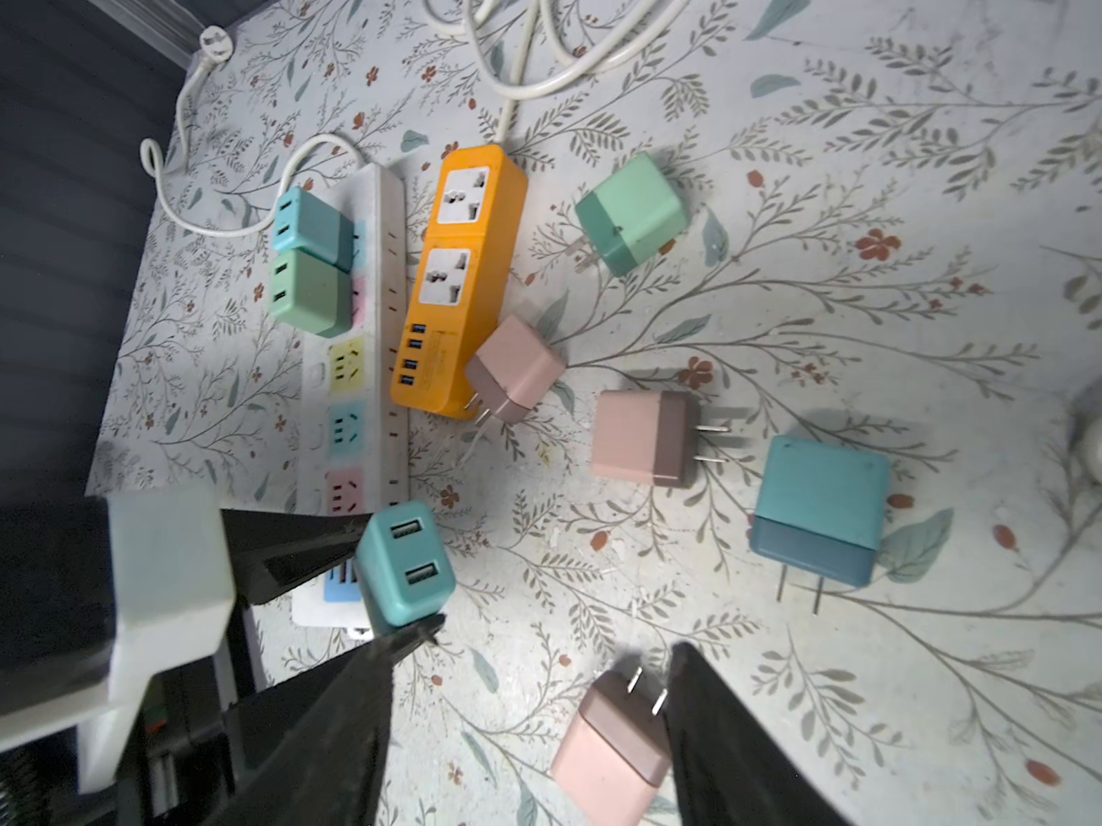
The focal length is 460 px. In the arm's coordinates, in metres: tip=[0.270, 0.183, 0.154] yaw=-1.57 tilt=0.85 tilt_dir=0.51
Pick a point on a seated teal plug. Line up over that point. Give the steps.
Seated teal plug: pixel (308, 217)
Spot straight below the gripper: (683, 593)
Gap right in the picture ~ -0.211 m
Gap up in the picture ~ 0.212 m
Picture right, in the arm's axes = (cos(yaw), sin(yaw)) = (cos(-1.57), sin(-1.57)) = (0.001, -1.000)
Picture up, in the arm's axes = (-sin(yaw), cos(yaw)) = (1.000, 0.001)
Move = gap right * picture right + gap up * picture up = -0.211 * (0.001, -1.000) + 0.212 * (1.000, 0.001) = (0.212, 0.211) m
Target = tip + move = (0.270, 0.183) + (0.212, 0.211) = (0.482, 0.394) m
Length of the move = sqrt(0.212**2 + 0.211**2) = 0.299 m
Lined up to begin with (within 0.02 m)? 0.299 >= 0.02, so no
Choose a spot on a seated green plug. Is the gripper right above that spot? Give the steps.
Seated green plug: pixel (308, 293)
Spot straight below the gripper: (683, 593)
Gap right in the picture ~ -0.207 m
Gap up in the picture ~ 0.161 m
Picture right, in the arm's axes = (cos(yaw), sin(yaw)) = (cos(-1.57), sin(-1.57)) = (0.001, -1.000)
Picture up, in the arm's axes = (-sin(yaw), cos(yaw)) = (1.000, 0.001)
Move = gap right * picture right + gap up * picture up = -0.207 * (0.001, -1.000) + 0.161 * (1.000, 0.001) = (0.161, 0.207) m
Target = tip + move = (0.270, 0.183) + (0.161, 0.207) = (0.431, 0.390) m
Length of the move = sqrt(0.161**2 + 0.207**2) = 0.262 m
Lined up (within 0.02 m)? 0.262 >= 0.02, so no
